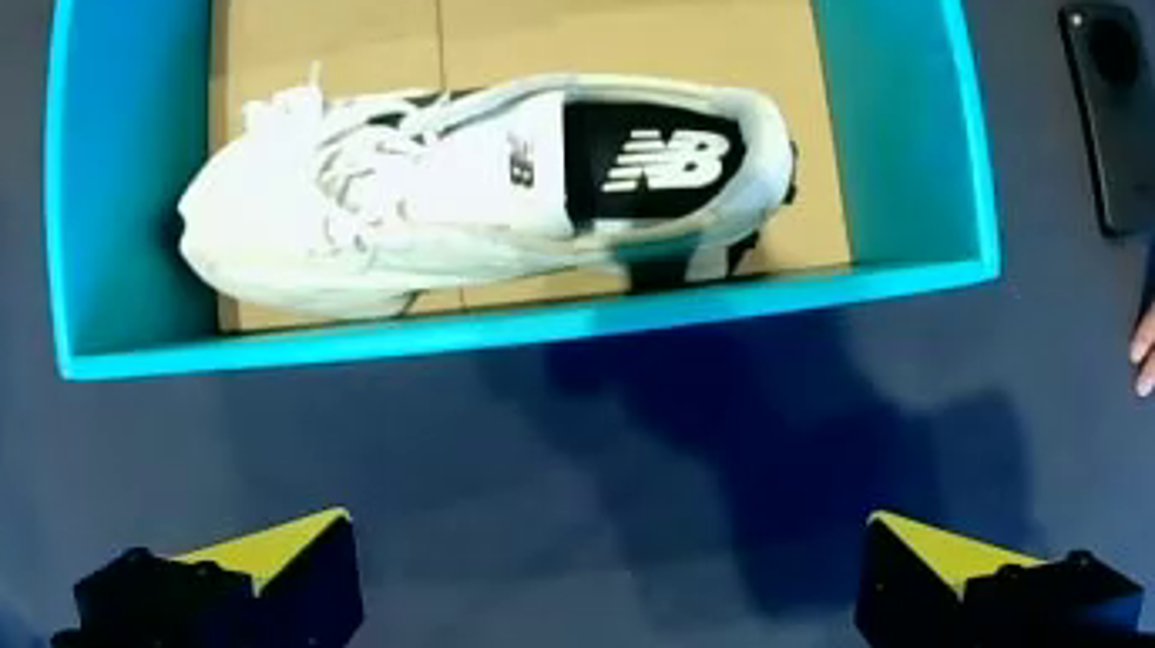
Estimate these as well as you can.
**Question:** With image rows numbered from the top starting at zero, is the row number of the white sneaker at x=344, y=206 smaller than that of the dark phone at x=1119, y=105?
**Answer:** no

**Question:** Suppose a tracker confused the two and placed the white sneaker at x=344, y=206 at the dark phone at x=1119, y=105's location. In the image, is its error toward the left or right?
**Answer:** right

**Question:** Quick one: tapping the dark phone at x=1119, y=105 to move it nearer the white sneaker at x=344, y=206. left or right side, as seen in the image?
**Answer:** right

